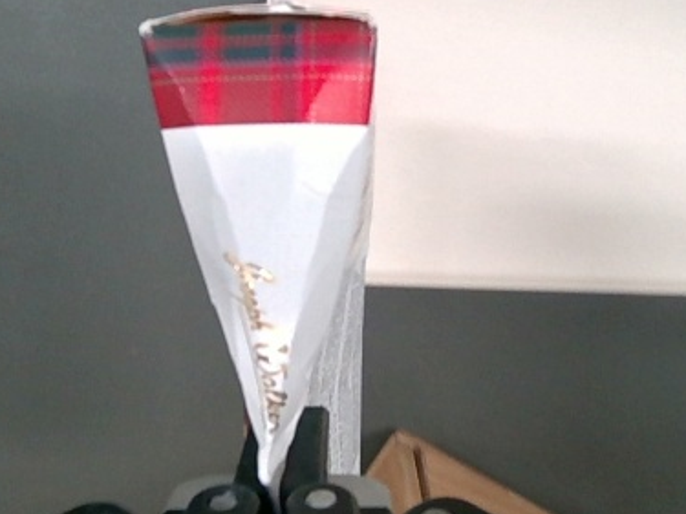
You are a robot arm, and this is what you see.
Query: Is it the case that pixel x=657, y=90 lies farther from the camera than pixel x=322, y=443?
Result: yep
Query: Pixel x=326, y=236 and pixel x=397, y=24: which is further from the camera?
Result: pixel x=397, y=24
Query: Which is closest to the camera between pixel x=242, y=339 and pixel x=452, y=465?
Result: pixel x=242, y=339
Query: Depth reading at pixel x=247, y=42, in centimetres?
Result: roughly 13.3 centimetres
